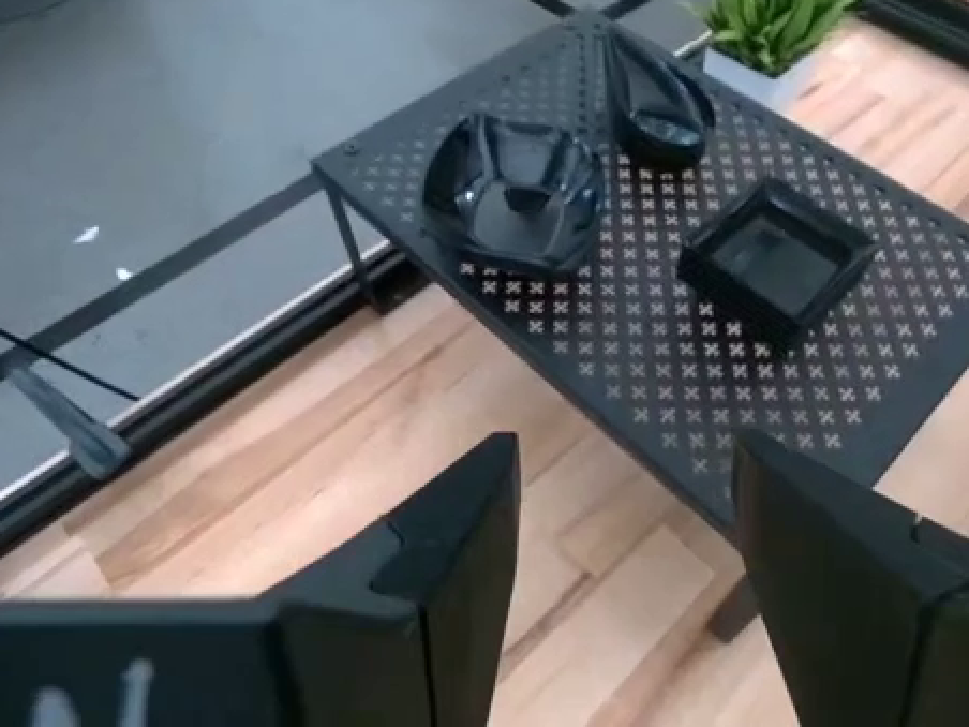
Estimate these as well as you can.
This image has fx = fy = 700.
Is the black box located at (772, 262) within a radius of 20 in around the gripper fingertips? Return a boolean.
True
